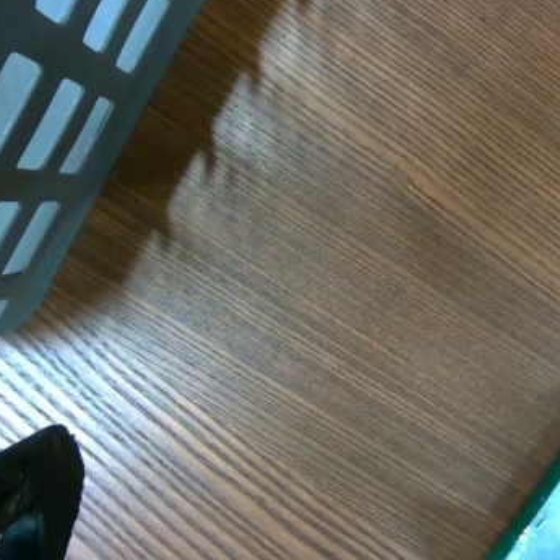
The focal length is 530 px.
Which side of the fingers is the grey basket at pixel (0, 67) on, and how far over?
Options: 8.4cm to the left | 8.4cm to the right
8.4cm to the left
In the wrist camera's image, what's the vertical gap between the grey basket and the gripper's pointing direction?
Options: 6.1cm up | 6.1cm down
6.1cm up
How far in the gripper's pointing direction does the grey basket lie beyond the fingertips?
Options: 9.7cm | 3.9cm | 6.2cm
6.2cm
